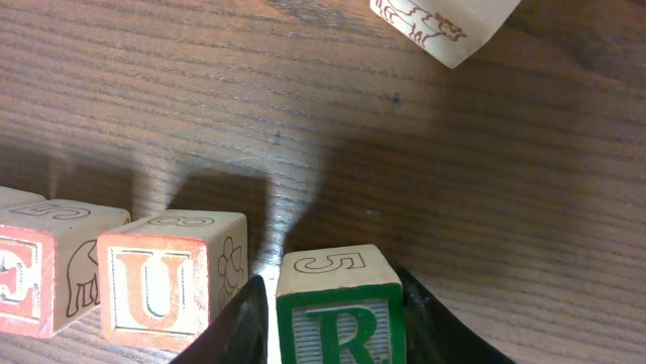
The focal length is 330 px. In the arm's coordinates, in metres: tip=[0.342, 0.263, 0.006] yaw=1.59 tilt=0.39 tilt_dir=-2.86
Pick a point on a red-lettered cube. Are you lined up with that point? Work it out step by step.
Red-lettered cube: at (50, 231)
Going straight down, the gripper lands at: (319, 300)
Offset right in the image ≈ -0.070 m
Offset up in the image ≈ 0.022 m
Image right, in the arm's axes = (cos(yaw), sin(yaw)) = (cos(1.59), sin(1.59)) = (-0.019, 1.000)
Image up, in the arm's axes = (-sin(yaw), cos(yaw)) = (-1.000, -0.019)
Move = offset right × image right + offset up × image up = -0.070 × (-0.019, 1.000) + 0.022 × (-1.000, -0.019) = (-0.021, -0.070) m
New position = tip + move = (0.342, 0.263) + (-0.021, -0.070) = (0.321, 0.193) m
Length of the move = √((-0.021)² + (-0.070)²) = 0.073 m
Lined up (within 0.02 m)? 0.073 ≥ 0.02, so no
